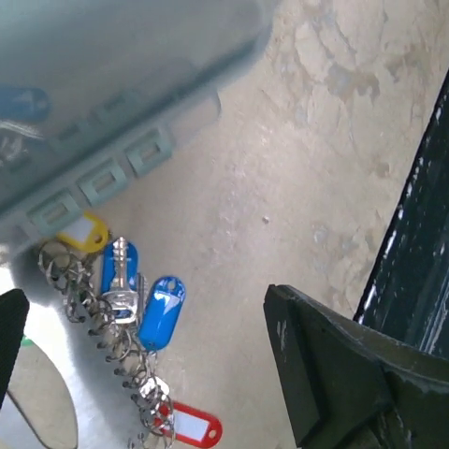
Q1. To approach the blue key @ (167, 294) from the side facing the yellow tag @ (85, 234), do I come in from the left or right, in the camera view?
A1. left

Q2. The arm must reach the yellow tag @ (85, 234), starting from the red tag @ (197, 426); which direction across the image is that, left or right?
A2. left

